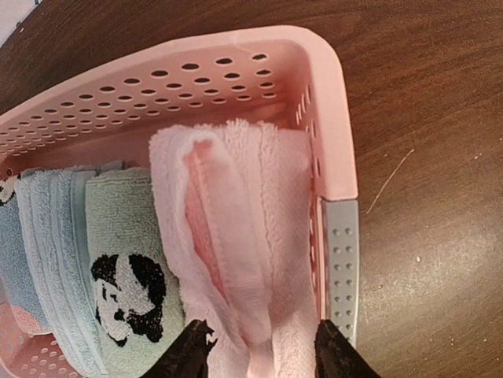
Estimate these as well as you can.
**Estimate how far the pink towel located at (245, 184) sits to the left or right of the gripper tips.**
0.6cm to the left

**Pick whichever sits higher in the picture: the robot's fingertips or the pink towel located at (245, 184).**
The pink towel located at (245, 184)

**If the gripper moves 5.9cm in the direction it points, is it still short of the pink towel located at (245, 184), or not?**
No

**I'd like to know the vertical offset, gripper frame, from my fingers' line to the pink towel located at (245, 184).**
4.9cm up

